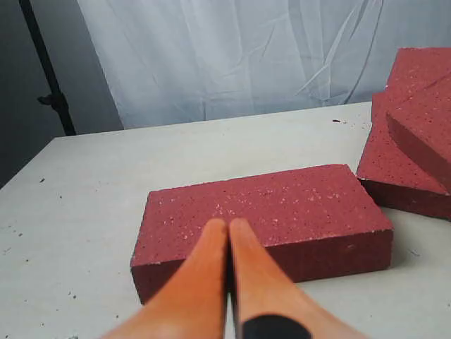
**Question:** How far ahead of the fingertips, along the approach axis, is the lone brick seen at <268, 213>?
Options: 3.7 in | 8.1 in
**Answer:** 8.1 in

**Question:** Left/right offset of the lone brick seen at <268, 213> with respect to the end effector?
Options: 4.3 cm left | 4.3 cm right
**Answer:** 4.3 cm right

